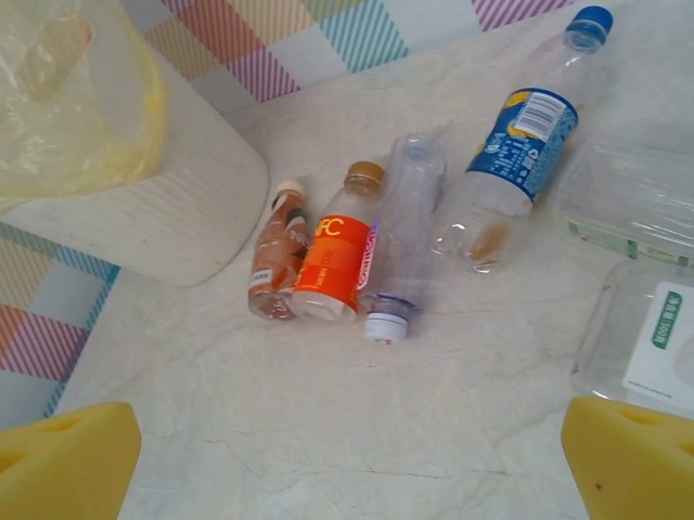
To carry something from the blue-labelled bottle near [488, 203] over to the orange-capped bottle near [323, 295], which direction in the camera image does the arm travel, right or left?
Left.
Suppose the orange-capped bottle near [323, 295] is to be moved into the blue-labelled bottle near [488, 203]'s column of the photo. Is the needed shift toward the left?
No.
